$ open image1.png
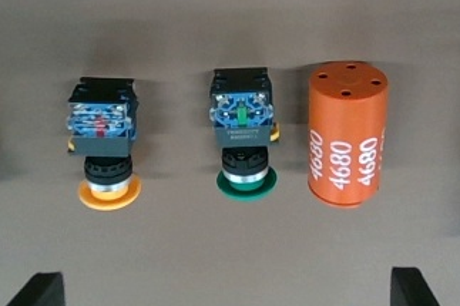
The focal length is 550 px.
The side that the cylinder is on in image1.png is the right.
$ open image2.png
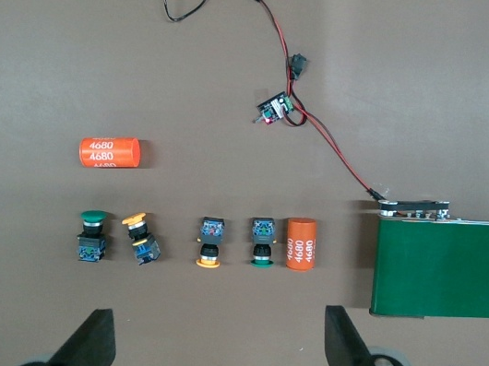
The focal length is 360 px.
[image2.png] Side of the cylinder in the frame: left.
